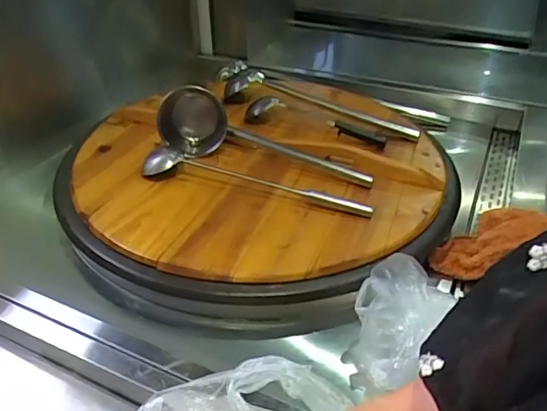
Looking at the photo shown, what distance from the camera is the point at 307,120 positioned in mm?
1175

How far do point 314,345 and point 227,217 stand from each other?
0.858 feet

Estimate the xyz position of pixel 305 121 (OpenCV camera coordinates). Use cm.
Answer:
(7.4, -19.6, 117.5)

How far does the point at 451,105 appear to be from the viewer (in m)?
1.447

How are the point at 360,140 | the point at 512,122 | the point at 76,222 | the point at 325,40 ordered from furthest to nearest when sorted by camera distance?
the point at 325,40
the point at 512,122
the point at 360,140
the point at 76,222

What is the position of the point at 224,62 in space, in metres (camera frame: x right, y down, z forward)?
(-0.156, -0.458, 1.591)

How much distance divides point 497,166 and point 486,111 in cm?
26.3

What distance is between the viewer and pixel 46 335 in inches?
27.36

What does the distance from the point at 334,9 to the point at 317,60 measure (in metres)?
0.213

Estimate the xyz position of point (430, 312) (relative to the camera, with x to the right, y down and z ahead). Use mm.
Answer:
(211, 144, 673)

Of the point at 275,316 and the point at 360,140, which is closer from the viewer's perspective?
the point at 275,316

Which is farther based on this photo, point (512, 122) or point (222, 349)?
point (512, 122)

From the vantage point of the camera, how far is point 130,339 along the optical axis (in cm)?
68.5

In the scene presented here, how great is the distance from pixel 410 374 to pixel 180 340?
358 mm

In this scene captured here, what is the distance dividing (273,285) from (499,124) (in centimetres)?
92.9

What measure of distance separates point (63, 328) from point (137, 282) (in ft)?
0.433

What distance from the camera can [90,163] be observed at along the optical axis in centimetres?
103.1

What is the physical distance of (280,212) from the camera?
2.943 feet

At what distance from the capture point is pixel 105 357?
664 mm

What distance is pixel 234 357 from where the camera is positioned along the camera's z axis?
0.778m

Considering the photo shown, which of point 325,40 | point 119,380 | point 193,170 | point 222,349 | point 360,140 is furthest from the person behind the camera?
point 325,40

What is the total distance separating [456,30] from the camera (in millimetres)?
1821

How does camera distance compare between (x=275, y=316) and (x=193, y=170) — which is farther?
(x=193, y=170)
